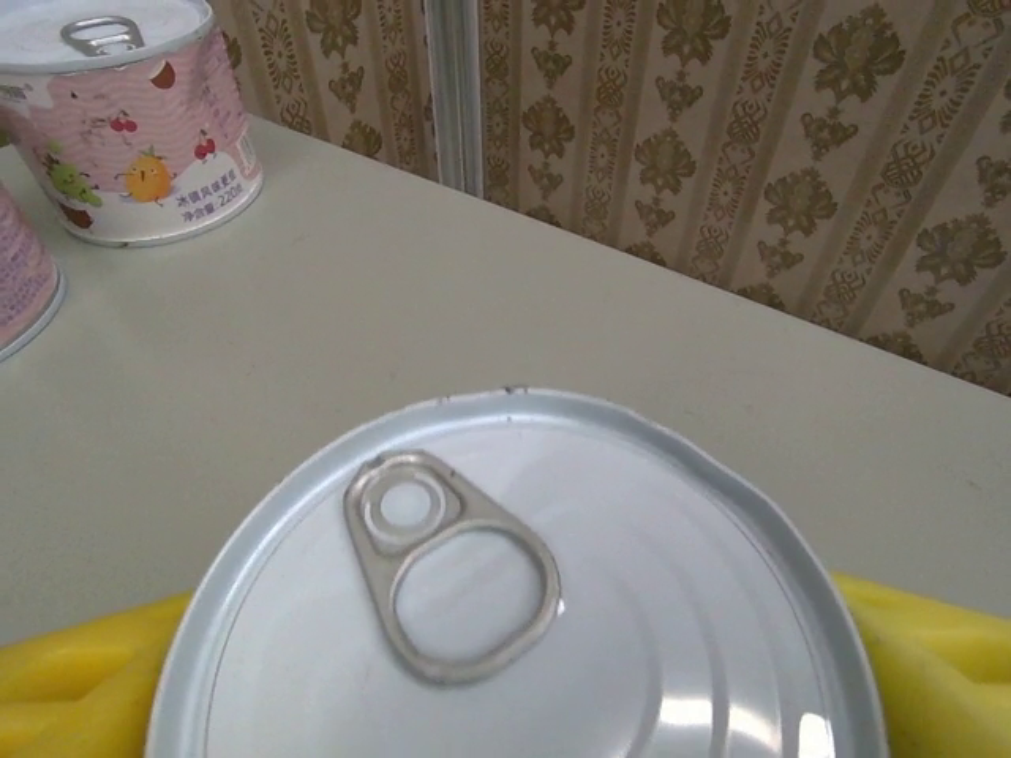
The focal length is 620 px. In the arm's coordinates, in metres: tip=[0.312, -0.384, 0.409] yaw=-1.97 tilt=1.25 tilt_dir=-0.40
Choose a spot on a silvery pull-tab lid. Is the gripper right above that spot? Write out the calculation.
Silvery pull-tab lid: at (106, 35)
Going straight down, the gripper lands at: (522, 605)
Gap right in the image ≈ -0.125 m
Gap up in the image ≈ 0.165 m
Image right, in the arm's axes = (cos(yaw), sin(yaw)) = (cos(-1.97), sin(-1.97)) = (-0.389, -0.921)
Image up, in the arm's axes = (-sin(yaw), cos(yaw)) = (0.921, -0.389)
Move = gap right · image right + gap up · image up = -0.125 · (-0.389, -0.921) + 0.165 · (0.921, -0.389) = (0.201, 0.051) m
New position = tip + move = (0.312, -0.384) + (0.201, 0.051) = (0.513, -0.333) m
Distance to move = √(0.201² + 0.051²) = 0.207 m
Lined up (within 0.02 m)? 0.207 ≥ 0.02, so no
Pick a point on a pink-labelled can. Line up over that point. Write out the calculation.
Pink-labelled can: at (124, 114)
Going straight down, the gripper lands at: (522, 605)
Gap right in the image ≈ -0.118 m
Gap up in the image ≈ 0.144 m
Image right, in the arm's axes = (cos(yaw), sin(yaw)) = (cos(-1.97), sin(-1.97)) = (-0.389, -0.921)
Image up, in the arm's axes = (-sin(yaw), cos(yaw)) = (0.921, -0.389)
Move = gap right · image right + gap up · image up = -0.118 · (-0.389, -0.921) + 0.144 · (0.921, -0.389) = (0.179, 0.053) m
New position = tip + move = (0.312, -0.384) + (0.179, 0.053) = (0.491, -0.331) m
Distance to move = √(0.179² + 0.053²) = 0.187 m
Lined up before the move (within 0.02 m)? 0.187 ≥ 0.02, so no
